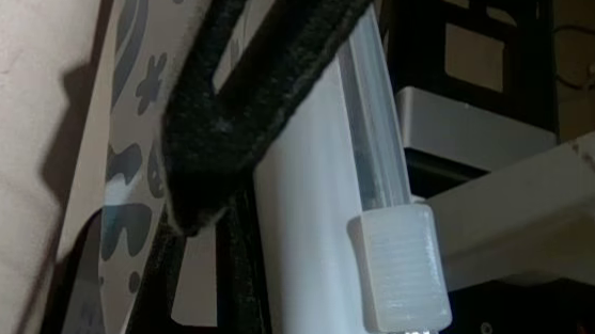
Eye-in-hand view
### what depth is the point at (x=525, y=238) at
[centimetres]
about 37.6 centimetres

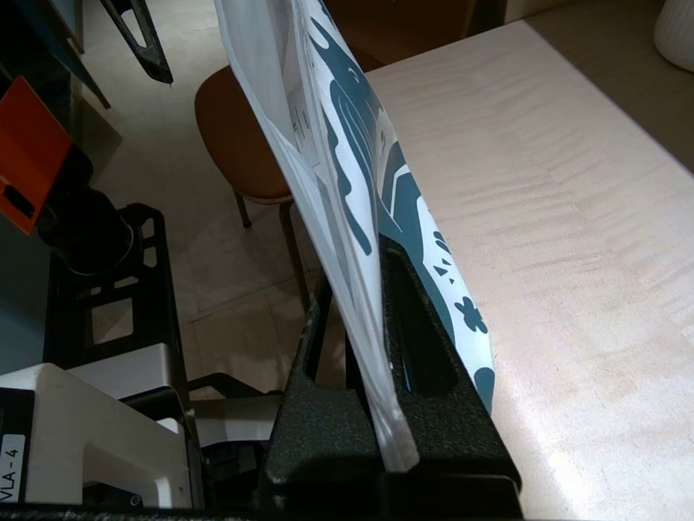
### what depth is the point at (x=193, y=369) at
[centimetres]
about 117.7 centimetres

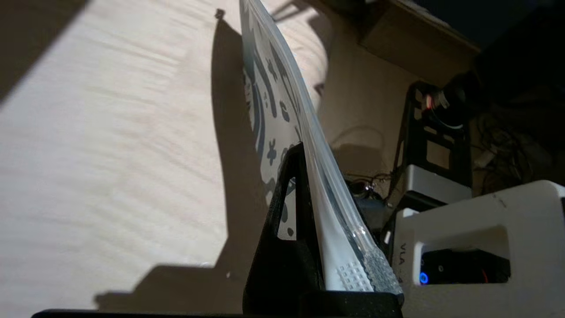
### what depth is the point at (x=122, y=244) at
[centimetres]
about 17.2 centimetres

